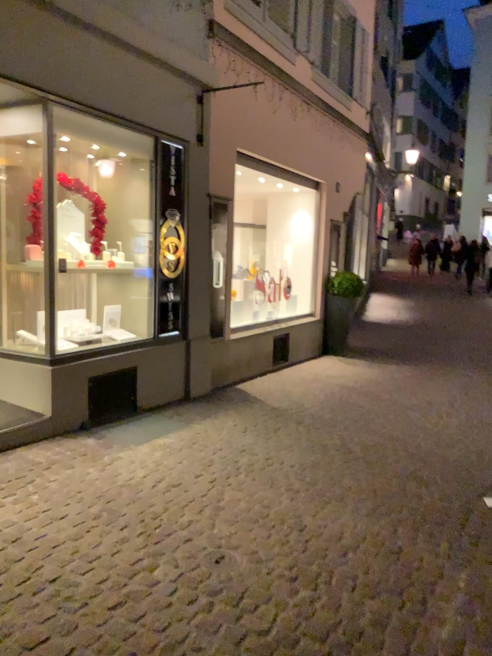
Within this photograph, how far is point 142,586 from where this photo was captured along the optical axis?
232 cm

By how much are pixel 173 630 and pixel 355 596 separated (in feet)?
2.65

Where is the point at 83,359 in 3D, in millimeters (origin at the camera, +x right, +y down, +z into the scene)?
(-1251, 244, 4349)

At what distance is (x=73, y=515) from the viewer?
2893 mm

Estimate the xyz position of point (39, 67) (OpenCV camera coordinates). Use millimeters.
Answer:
(-1381, -1741, 3743)

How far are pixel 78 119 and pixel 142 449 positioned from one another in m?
2.44

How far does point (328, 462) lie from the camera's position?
162 inches

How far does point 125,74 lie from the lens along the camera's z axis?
452 centimetres

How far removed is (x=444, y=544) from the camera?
3.02 meters

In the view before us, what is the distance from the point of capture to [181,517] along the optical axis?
2.99m

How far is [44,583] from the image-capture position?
2.28m

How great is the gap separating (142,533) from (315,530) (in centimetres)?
91

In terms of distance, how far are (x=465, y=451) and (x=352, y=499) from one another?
1780mm

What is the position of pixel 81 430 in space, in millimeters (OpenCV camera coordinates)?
(-1260, 786, 4313)

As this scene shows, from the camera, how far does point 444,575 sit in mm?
2674

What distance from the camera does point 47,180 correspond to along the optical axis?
3969 mm

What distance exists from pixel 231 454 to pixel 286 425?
0.96 metres

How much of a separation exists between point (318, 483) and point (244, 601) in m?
1.49
